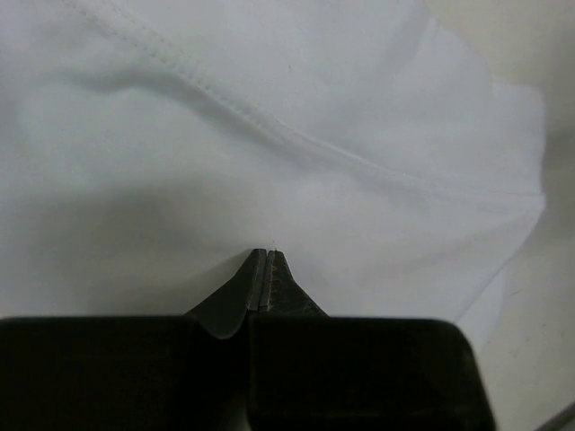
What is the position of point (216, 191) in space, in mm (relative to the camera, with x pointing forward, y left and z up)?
(147, 26, 11)

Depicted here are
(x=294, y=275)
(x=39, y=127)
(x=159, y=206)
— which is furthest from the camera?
(x=294, y=275)

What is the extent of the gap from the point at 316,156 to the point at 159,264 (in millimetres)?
83

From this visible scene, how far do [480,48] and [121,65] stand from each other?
0.624 feet

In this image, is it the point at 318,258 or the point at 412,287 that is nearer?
the point at 318,258

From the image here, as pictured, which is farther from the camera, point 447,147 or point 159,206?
point 447,147

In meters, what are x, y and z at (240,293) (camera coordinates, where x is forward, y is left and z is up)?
(0.096, 0.011, -0.020)

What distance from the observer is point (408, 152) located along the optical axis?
186 millimetres

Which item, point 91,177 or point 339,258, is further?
point 339,258

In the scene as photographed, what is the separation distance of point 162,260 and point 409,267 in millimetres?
137

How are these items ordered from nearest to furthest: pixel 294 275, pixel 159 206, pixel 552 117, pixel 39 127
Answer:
pixel 39 127 → pixel 159 206 → pixel 294 275 → pixel 552 117

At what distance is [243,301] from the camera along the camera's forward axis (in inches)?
3.54

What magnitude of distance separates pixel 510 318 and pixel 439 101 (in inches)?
7.13

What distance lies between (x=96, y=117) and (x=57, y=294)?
67 mm

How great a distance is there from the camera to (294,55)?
14.9 centimetres

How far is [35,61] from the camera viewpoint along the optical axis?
111 millimetres

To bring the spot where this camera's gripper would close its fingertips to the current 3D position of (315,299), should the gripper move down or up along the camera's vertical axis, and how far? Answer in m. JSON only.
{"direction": "down", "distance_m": 0.025}

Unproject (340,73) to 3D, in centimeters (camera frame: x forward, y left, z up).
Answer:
(15.8, -2.7, 6.6)

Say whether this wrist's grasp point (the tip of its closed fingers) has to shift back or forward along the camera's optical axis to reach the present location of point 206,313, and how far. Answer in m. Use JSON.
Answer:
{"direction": "back", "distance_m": 0.068}

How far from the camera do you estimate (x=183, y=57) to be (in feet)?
0.420

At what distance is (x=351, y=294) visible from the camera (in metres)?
0.192

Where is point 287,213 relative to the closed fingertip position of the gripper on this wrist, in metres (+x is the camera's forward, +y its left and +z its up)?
(0.015, -0.009, 0.019)

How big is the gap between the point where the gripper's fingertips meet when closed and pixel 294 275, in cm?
2.9

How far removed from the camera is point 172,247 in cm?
14.4

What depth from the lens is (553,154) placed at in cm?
24.4

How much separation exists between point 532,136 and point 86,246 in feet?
0.867

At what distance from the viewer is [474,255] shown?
0.729ft
